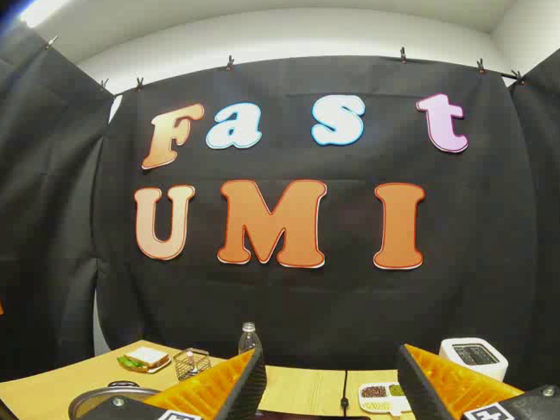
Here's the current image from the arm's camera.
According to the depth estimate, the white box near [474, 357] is 38.6 cm from the camera.
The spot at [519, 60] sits 85.5 cm from the camera.
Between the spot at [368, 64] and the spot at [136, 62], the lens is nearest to the spot at [368, 64].
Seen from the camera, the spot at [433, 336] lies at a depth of 70.3 cm.
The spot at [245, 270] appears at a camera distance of 91.1 cm.
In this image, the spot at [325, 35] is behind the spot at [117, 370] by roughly 65.2 cm.
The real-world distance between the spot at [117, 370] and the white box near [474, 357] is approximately 94.9 cm.
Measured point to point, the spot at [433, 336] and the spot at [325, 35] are 168.6 cm apart.
